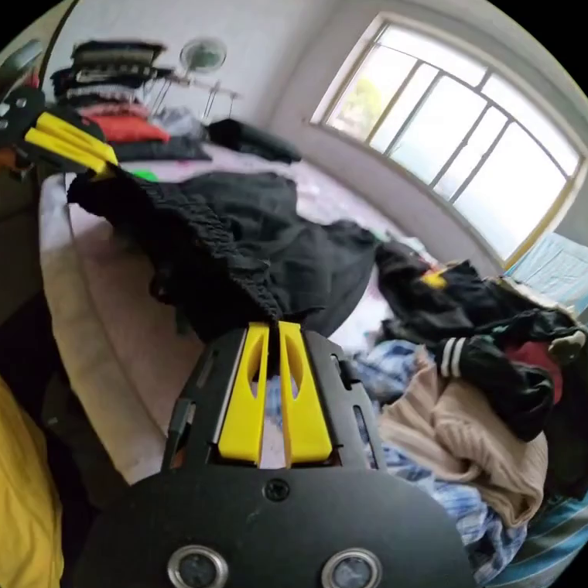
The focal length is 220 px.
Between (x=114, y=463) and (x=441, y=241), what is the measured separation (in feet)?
7.83

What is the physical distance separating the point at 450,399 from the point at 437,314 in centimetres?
33.2

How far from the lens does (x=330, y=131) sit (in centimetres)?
201.9

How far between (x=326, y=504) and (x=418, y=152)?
2668mm

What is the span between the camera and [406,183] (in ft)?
5.95

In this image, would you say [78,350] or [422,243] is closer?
[78,350]

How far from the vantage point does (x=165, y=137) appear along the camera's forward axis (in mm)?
585

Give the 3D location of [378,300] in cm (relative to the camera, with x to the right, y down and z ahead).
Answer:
(24.7, 1.5, 61.0)

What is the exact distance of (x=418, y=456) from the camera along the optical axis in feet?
0.65

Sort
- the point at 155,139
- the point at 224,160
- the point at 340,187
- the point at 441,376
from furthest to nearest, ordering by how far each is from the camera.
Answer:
the point at 340,187
the point at 224,160
the point at 155,139
the point at 441,376

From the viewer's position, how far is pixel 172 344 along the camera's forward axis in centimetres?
22.9

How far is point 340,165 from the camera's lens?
6.914ft

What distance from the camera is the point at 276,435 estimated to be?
22.1 cm

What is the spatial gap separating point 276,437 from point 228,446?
208mm

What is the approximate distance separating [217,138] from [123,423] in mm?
1476

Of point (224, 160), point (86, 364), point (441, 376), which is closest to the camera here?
point (86, 364)

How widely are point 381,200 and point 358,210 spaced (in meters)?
0.81

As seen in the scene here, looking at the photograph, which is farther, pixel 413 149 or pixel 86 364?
pixel 413 149

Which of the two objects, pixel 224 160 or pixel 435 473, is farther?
pixel 224 160

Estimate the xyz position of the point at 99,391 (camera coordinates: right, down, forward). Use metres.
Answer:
(-0.200, 0.095, 0.150)

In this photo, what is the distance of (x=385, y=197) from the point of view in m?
1.97

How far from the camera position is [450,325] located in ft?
1.51

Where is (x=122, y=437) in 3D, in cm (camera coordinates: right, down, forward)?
(-16.4, 13.5, 13.6)
